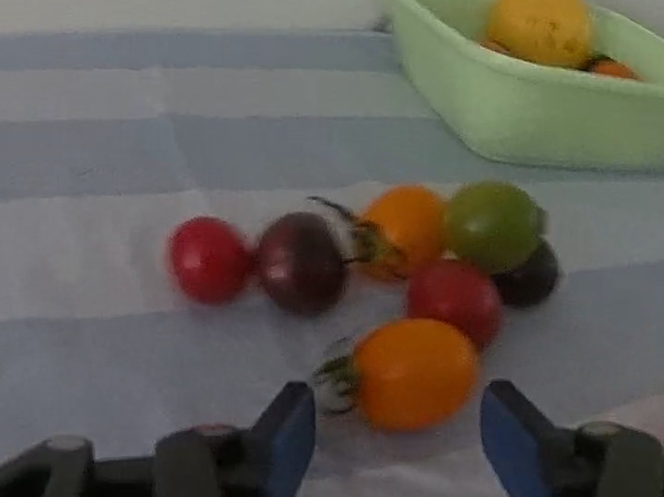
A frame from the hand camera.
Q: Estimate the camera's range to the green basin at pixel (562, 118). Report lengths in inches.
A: 11.7 inches
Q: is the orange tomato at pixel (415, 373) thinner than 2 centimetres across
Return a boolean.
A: false
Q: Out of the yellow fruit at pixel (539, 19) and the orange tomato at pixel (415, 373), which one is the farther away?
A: the yellow fruit
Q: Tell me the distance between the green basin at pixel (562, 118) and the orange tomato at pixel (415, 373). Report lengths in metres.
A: 0.174 metres
